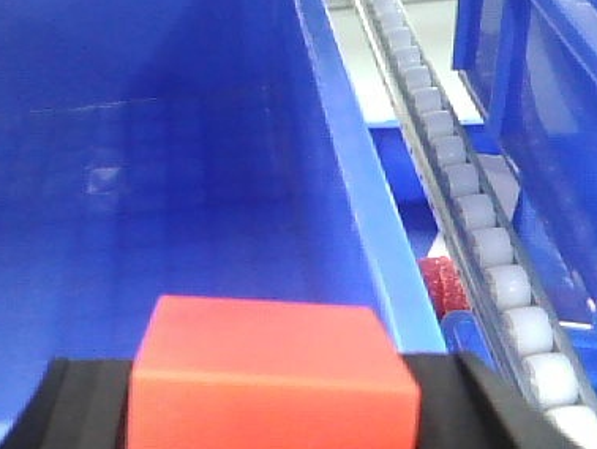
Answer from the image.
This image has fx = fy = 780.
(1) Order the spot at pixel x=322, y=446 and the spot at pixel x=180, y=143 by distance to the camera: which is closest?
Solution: The spot at pixel x=322, y=446
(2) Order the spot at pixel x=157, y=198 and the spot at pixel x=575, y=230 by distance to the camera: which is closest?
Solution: The spot at pixel x=575, y=230
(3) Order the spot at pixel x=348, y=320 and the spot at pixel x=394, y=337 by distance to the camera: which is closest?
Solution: The spot at pixel x=348, y=320
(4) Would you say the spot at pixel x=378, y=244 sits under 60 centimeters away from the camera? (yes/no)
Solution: Yes
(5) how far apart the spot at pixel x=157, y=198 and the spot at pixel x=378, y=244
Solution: 31.1 centimeters
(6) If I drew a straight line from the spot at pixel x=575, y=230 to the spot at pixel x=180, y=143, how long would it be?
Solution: 30.3 centimeters
